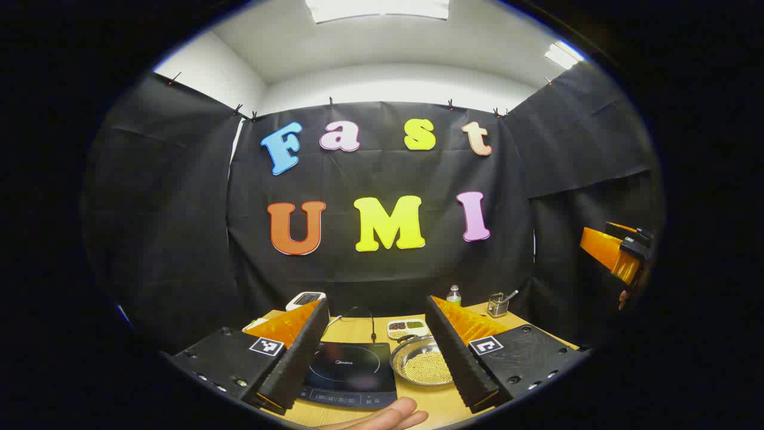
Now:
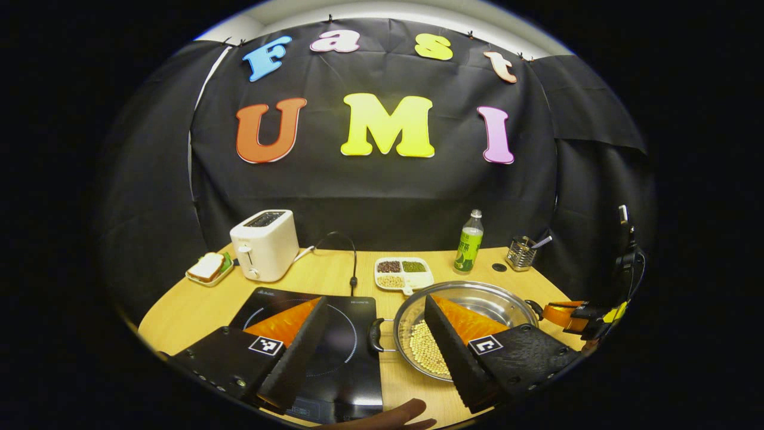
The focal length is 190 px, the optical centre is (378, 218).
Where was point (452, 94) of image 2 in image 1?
[436, 185]
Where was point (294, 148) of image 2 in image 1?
[320, 246]
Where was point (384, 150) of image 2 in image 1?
[387, 246]
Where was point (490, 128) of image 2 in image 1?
[468, 212]
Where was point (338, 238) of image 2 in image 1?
[359, 310]
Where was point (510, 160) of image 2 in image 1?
[486, 235]
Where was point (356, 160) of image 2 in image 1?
[367, 254]
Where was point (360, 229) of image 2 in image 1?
[375, 302]
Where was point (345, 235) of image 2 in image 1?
[364, 308]
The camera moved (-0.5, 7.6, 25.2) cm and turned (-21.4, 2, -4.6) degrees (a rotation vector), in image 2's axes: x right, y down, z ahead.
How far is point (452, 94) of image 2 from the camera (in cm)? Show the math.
In image 1: (436, 185)
Lens distortion: too large to triangulate
Estimated depth ≈ 55.0 cm
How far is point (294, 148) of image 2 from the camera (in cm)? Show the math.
In image 1: (320, 246)
Lens distortion: too large to triangulate
Estimated depth ≈ 58.7 cm
